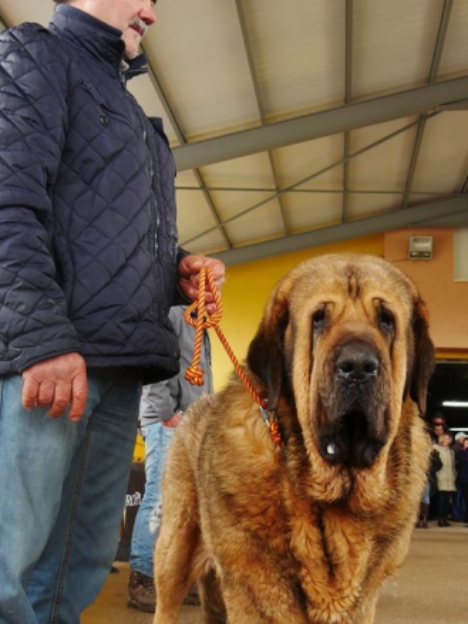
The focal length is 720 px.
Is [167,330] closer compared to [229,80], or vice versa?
[167,330]

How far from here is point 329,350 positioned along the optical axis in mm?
1885

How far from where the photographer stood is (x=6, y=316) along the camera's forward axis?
1.63 m

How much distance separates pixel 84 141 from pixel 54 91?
14cm

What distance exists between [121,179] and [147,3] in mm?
574

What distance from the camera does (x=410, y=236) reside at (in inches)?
777

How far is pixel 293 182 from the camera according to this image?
16.6 m

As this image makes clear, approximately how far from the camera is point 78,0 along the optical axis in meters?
2.10

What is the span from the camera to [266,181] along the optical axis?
16.2 meters

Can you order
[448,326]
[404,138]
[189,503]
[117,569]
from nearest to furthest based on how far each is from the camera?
1. [189,503]
2. [117,569]
3. [404,138]
4. [448,326]

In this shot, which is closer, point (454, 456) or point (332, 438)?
point (332, 438)

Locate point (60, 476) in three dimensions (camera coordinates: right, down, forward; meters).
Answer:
(-0.43, 0.41, 1.76)

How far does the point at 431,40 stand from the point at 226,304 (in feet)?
32.0

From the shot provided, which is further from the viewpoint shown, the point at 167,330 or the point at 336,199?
the point at 336,199

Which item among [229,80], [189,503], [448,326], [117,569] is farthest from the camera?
[448,326]

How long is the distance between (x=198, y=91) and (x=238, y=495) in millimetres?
10597

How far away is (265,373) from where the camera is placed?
6.97ft

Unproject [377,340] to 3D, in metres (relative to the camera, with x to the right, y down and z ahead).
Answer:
(0.38, 0.07, 1.88)

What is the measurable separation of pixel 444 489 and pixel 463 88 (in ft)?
28.7

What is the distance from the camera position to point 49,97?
1.81 metres

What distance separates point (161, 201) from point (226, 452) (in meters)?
0.78

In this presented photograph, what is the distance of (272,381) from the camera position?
208cm

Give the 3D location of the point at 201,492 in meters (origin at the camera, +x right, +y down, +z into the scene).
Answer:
(-0.11, 0.60, 2.37)
